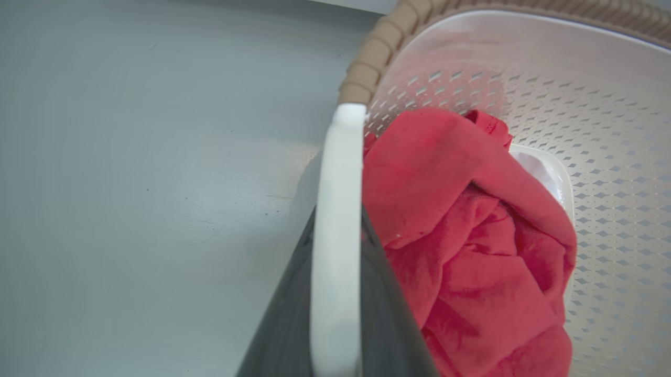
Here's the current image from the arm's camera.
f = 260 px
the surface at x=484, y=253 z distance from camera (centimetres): 15.4
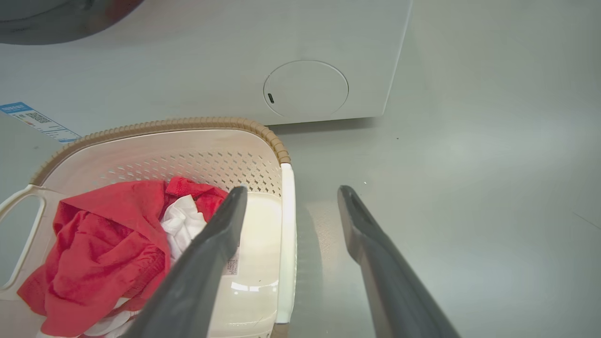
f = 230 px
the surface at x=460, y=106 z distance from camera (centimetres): 36.6
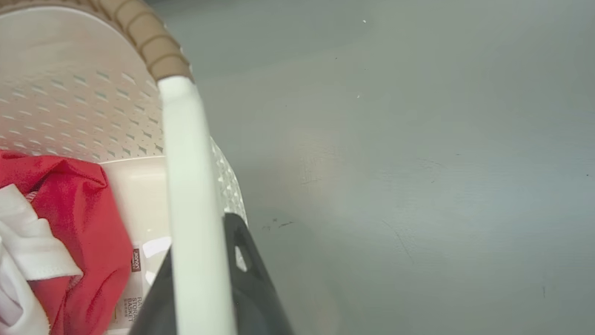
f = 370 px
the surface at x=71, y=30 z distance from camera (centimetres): 14.1
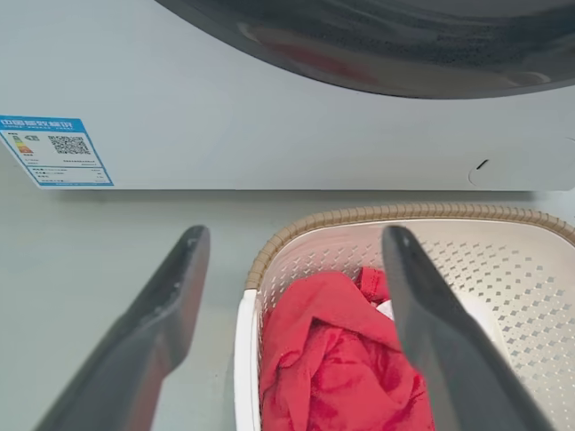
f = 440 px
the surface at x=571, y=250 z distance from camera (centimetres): 34.5
